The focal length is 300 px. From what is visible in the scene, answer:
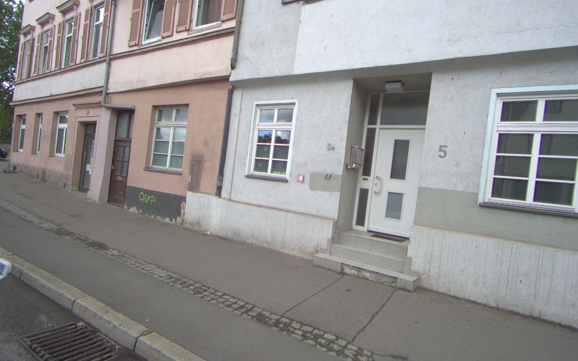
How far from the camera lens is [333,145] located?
5732 mm

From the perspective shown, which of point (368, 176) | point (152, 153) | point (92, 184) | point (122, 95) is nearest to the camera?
point (368, 176)

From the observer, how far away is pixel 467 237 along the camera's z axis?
438 cm

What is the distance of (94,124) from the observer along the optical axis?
35.3 ft

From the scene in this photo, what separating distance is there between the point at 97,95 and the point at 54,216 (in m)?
4.99

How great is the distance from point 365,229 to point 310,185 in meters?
1.51

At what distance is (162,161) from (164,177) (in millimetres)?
674

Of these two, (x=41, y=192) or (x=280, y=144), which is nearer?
(x=280, y=144)

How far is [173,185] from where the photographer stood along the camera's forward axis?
8022mm

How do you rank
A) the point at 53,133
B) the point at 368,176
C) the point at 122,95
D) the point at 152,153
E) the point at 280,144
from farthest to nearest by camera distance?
the point at 53,133 > the point at 122,95 > the point at 152,153 > the point at 368,176 > the point at 280,144

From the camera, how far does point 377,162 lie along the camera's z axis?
6207mm

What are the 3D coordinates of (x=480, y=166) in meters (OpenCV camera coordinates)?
(2.87, -0.32, 4.49)

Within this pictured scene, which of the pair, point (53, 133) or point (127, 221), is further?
point (53, 133)

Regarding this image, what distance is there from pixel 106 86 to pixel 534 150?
11.4 m

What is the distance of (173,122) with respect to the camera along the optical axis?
840 cm

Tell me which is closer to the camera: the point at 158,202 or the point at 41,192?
the point at 158,202

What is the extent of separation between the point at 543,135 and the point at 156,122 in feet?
29.2

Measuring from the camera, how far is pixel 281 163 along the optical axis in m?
6.68

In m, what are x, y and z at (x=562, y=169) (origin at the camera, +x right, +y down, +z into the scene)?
(3.72, -0.25, 4.05)

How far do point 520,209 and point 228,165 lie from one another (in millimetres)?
5626

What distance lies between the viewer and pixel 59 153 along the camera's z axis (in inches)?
506

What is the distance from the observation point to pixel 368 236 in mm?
5995

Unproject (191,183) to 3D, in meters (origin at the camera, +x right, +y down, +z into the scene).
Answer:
(-2.57, -0.13, 7.69)
